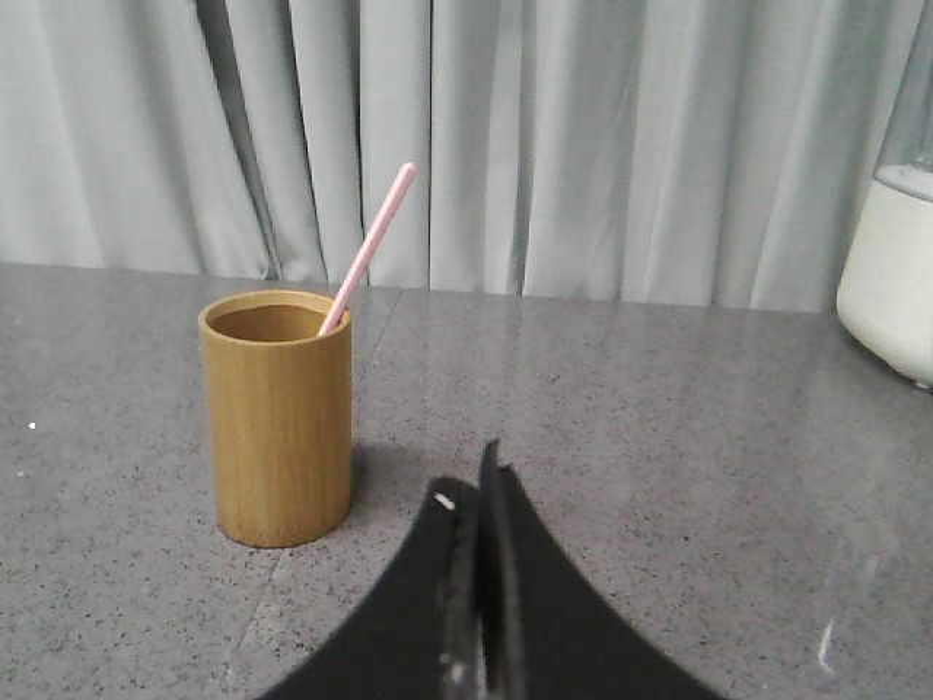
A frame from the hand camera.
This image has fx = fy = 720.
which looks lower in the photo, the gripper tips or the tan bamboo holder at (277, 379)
the gripper tips
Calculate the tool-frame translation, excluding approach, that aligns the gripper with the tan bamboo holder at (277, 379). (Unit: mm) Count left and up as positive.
(100, -83)
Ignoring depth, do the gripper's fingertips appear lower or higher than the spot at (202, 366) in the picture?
lower
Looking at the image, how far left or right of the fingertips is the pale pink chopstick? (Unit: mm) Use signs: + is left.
38
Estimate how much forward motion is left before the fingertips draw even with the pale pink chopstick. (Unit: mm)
307
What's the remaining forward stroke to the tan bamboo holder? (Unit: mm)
242
